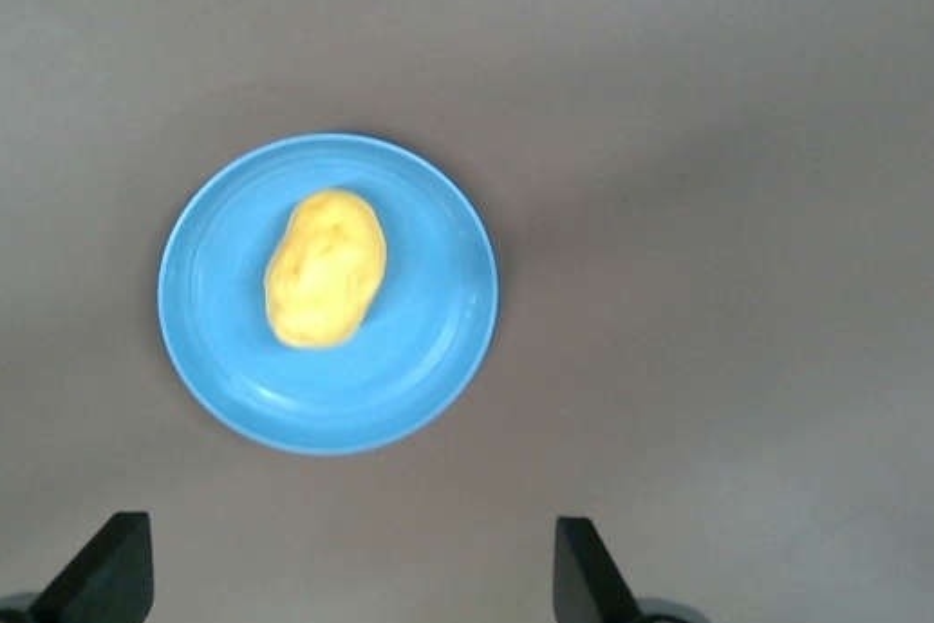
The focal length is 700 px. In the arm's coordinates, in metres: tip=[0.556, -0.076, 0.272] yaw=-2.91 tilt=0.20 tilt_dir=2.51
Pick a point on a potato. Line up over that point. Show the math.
Potato: at (324, 268)
Where the gripper would land: (325, 276)
Offset right in the picture ≈ 0.000 m
Offset up in the picture ≈ 0.004 m
Picture right, in the arm's axes = (cos(yaw), sin(yaw)) = (cos(-2.91), sin(-2.91)) = (-0.973, -0.230)
Picture up, in the arm's axes = (-sin(yaw), cos(yaw)) = (0.230, -0.973)
Move = offset right · picture right + offset up · picture up = 0.000 · (-0.973, -0.230) + 0.004 · (0.230, -0.973) = (0.001, -0.004) m
Target = tip + move = (0.556, -0.076) + (0.001, -0.004) = (0.557, -0.080) m
Length of the move = √(0.001² + (-0.004)²) = 0.004 m
Lined up before moving (within 0.02 m)? 0.004 < 0.02, so yes
